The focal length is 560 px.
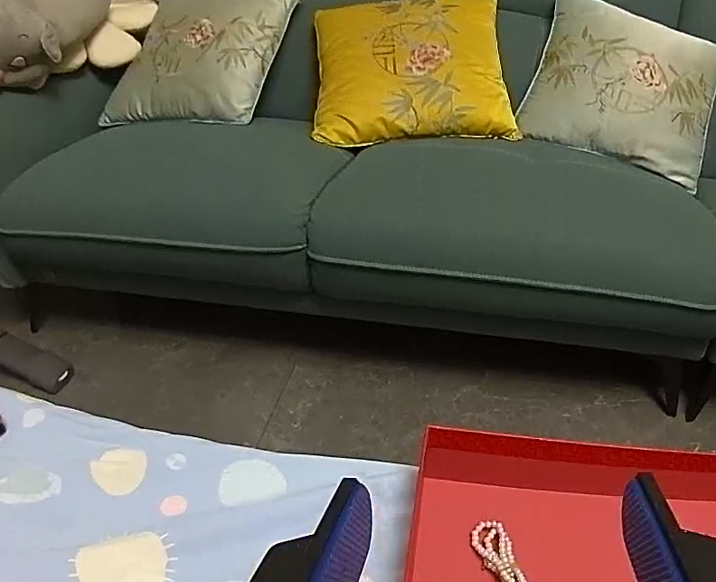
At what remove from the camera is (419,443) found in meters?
0.931

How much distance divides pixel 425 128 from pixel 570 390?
0.601 meters

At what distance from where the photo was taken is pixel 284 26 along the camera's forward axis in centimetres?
122.9

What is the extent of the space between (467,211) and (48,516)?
704 mm

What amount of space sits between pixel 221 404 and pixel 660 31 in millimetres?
1215

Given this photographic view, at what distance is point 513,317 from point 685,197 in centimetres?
44.1

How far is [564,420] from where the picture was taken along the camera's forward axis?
96.5 centimetres

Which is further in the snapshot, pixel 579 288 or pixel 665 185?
pixel 665 185

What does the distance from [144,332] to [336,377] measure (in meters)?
0.480

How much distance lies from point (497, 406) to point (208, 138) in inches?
30.44

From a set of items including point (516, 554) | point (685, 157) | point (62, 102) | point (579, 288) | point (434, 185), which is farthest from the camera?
point (62, 102)

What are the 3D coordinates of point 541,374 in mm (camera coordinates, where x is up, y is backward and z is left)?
(-168, -1084, -370)

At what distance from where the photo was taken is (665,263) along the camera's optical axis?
76.6 centimetres

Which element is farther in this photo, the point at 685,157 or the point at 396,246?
the point at 685,157

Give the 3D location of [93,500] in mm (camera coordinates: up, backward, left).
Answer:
(-135, -342, 193)

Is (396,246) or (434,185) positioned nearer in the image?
(396,246)

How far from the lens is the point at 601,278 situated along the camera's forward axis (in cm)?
77.8

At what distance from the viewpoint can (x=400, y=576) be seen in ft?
0.980

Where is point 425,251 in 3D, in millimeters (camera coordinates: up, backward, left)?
(59, -827, -99)

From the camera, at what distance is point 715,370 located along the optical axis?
89.8cm

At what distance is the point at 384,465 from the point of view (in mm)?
381

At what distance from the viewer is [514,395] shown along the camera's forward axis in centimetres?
103.1

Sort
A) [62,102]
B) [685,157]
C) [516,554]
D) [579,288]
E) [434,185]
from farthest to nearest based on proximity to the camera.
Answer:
[62,102] > [685,157] > [434,185] > [579,288] > [516,554]
